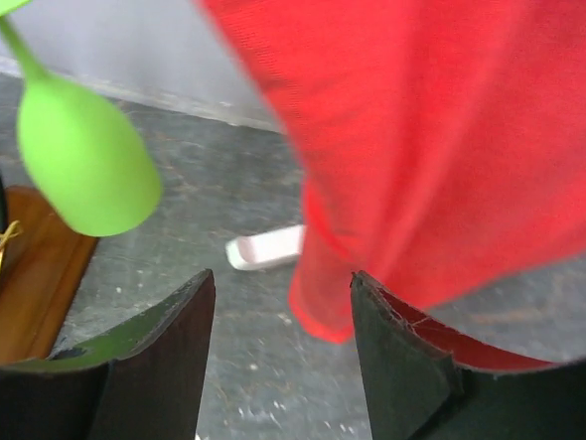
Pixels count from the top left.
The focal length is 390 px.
<question>With 2.9 inches more along my pointing direction, would I still be short of the red cloth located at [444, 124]? Reply YES or NO.</question>
<answer>NO.</answer>
<question>fingertips—the stem located at [34, 70] distance? Answer in inches. Reply in plain English.</question>
<answer>From the end effector fingertips to the stem located at [34, 70] it is 7 inches.</answer>
